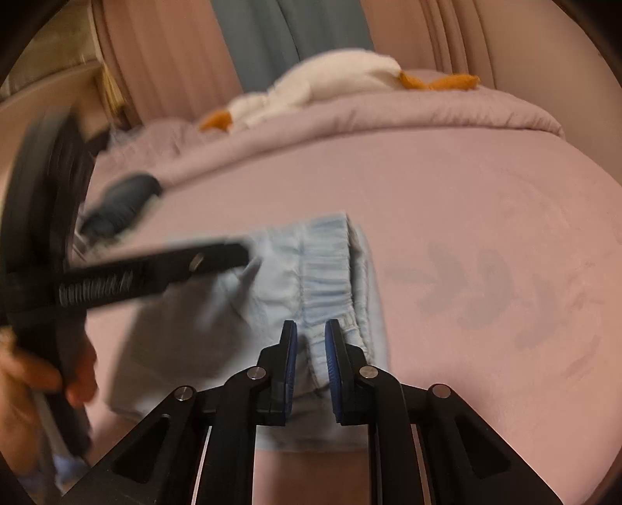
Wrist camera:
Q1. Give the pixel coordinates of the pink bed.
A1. (486,218)

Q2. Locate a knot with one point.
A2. not visible

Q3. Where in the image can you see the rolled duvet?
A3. (389,117)

